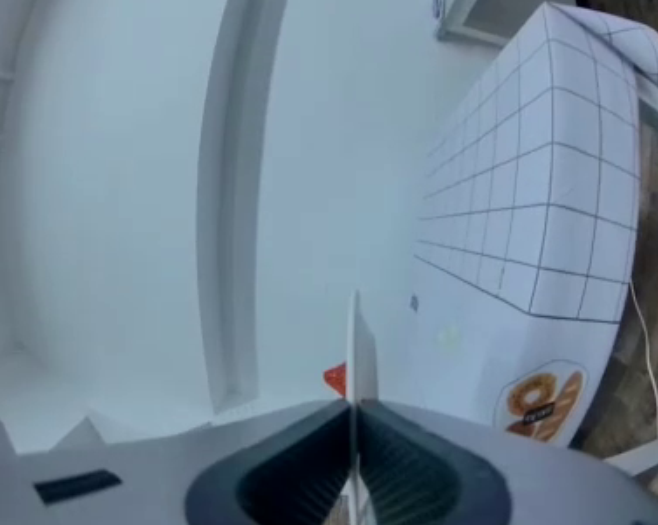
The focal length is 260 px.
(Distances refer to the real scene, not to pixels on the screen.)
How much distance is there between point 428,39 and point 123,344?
4.637 feet

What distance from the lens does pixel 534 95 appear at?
0.725ft

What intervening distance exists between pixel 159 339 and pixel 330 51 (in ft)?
3.396

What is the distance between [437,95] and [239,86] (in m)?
0.611

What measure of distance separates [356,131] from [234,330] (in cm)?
77.3

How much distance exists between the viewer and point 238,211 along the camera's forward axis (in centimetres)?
81.6

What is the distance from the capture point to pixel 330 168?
757 millimetres

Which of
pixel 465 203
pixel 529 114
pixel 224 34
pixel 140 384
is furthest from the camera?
pixel 140 384

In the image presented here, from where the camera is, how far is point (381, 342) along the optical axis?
859 millimetres

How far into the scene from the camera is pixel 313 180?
30.34 inches

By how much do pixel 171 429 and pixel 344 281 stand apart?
775 millimetres

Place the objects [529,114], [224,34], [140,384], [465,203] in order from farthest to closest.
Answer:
[140,384]
[224,34]
[465,203]
[529,114]

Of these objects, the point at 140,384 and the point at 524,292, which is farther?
the point at 140,384

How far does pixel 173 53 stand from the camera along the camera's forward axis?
0.583 meters

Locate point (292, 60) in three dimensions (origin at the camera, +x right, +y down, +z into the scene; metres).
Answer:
(-0.125, -0.621, 0.696)

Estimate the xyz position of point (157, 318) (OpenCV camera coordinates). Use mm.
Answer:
(-530, 170, 742)

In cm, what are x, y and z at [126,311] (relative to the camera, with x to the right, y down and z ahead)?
(-66.1, 15.6, 75.1)

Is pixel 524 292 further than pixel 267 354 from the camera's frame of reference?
No

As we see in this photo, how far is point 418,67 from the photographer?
660 mm

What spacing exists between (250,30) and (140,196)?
0.625 meters

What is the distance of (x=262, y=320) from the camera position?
886 mm

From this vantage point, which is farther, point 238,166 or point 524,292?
point 238,166

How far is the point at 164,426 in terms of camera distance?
0.744 meters
